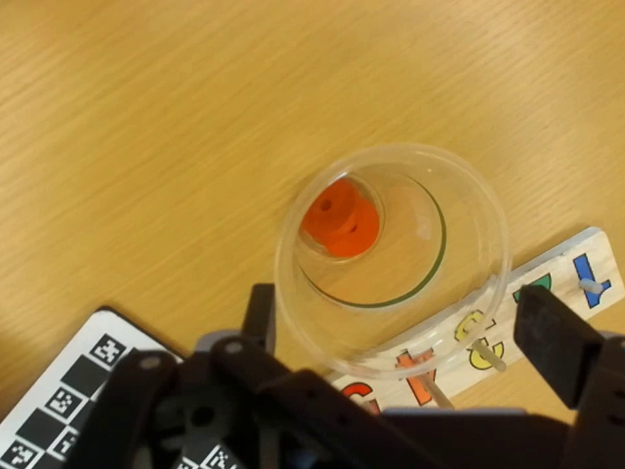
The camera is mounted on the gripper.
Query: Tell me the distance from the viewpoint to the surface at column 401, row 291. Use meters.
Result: About 0.306 meters.
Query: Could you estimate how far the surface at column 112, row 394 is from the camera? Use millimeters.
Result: Somewhere near 97 millimeters.
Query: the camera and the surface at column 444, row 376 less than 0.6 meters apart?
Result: yep
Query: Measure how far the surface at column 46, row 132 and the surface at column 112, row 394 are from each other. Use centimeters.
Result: They're about 20.3 centimeters apart.
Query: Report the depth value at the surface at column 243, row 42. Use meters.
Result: I'd estimate 0.258 meters.
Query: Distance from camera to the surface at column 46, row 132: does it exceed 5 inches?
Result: yep
